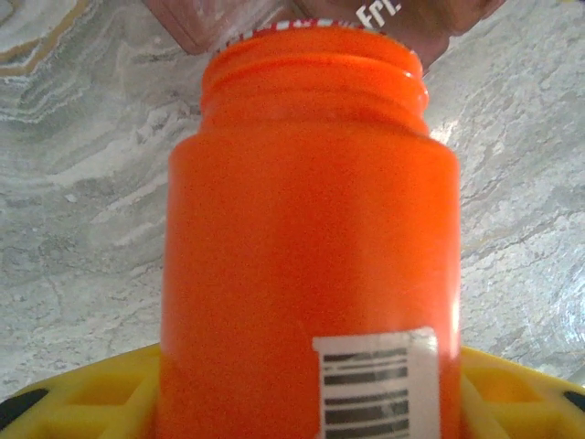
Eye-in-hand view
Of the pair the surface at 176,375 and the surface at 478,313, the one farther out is the surface at 478,313.
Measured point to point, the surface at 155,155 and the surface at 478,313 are 14.8 cm apart.
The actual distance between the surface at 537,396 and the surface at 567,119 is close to 12.6 cm.
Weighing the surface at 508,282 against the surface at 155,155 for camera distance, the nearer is the surface at 155,155.
